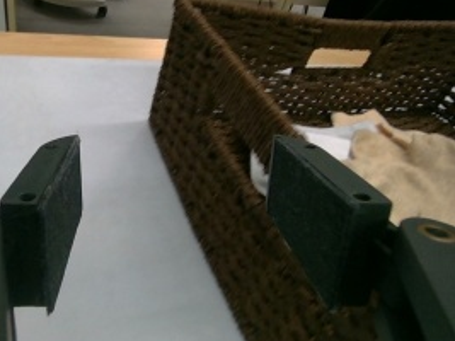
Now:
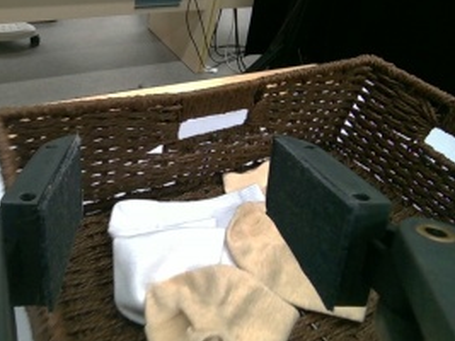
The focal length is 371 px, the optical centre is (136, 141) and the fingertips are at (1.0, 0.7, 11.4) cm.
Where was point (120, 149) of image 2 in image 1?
[258, 61]
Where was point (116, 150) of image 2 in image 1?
[255, 62]
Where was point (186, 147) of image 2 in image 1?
[311, 75]
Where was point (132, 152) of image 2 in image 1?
[266, 67]
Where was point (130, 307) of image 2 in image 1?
[263, 182]
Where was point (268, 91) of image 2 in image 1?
[395, 36]
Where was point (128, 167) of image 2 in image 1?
[260, 81]
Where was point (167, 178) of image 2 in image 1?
[286, 103]
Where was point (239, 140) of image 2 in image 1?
[356, 81]
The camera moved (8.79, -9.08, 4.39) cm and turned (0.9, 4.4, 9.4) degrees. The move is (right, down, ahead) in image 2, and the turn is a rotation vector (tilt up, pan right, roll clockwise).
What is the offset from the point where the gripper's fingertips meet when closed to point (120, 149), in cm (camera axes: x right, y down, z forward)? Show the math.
In image 1: (258, 61)
Lens distortion: small
Without the rotation = (258, 61) rotated by (-0.9, -4.4, -9.4) degrees = (213, 53)
Parallax in y = 53 - 149 = -96 px
Pixels from centre = 53 - 141 = -88 px
Depth = (focal length * move down - pixels from centre * move ahead) / parallax = (371 * (-9.08) - (-88) * 4.39) / (-96) = (-3368.68 - (-386.32)) / (-96) = -2982.36 / (-96) = 31.1 cm
Right of the camera = (x - centre x) * depth / focal length = (120 - 136) * 31.1 / 371 = -1.3 cm
Down from the camera = (y - centre y) * depth / focal length = (149 - 141) * 31.1 / 371 = 0.7 cm
From the fingertips = (right, down, depth) - fingertips = (-1.3, 0.7, 31.1) - (1.0, 0.7, 11.4) = (-2.3, 0.0, 19.7) cm
Between the fingers? no
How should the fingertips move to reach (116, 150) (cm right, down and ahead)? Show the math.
In image 1: (255, 62)
Lens distortion: small
Without the rotation = (255, 62) rotated by (-0.9, -4.4, -9.4) degrees = (210, 54)
Parallax in y = 54 - 150 = -96 px
Pixels from centre = 54 - 141 = -87 px
Depth = (focal length * move down - pixels from centre * move ahead) / parallax = (371 * (-9.08) - (-87) * 4.39) / (-96) = (-3368.68 - (-381.93)) / (-96) = -2986.75 / (-96) = 31.1 cm
Right of the camera = (x - centre x) * depth / focal length = (116 - 136) * 31.1 / 371 = -1.7 cm
Down from the camera = (y - centre y) * depth / focal length = (150 - 141) * 31.1 / 371 = 0.8 cm
From the fingertips = (right, down, depth) - fingertips = (-1.7, 0.8, 31.1) - (1.0, 0.7, 11.4) = (-2.7, 0.1, 19.7) cm
Between the fingers? no
